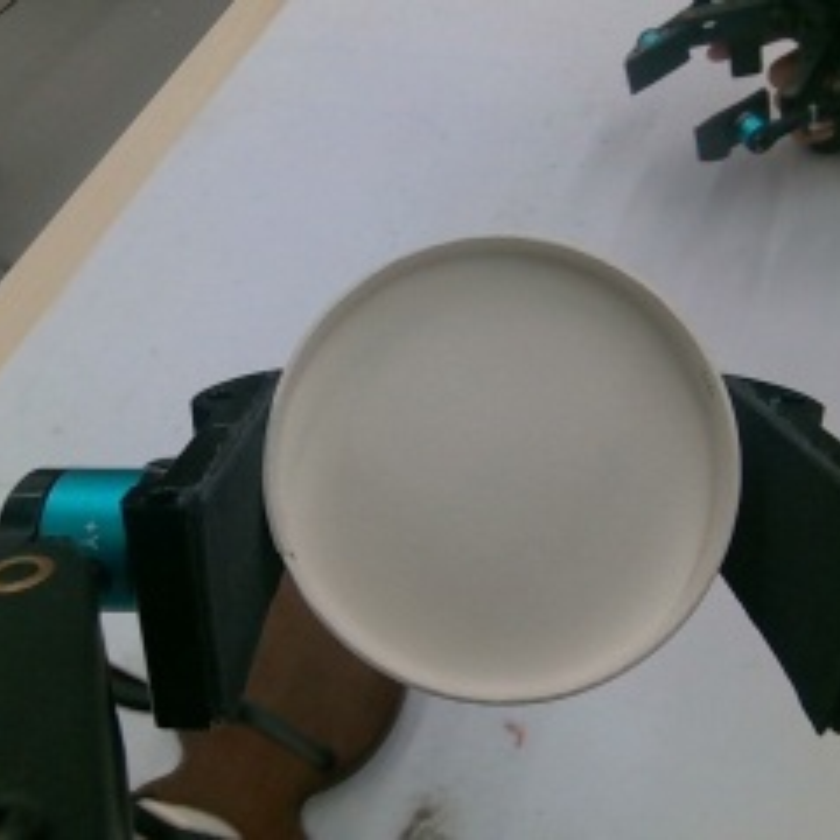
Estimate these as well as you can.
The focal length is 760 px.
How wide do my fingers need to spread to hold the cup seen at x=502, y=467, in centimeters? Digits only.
5.4

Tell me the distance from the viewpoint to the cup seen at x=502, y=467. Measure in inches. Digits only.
3.5

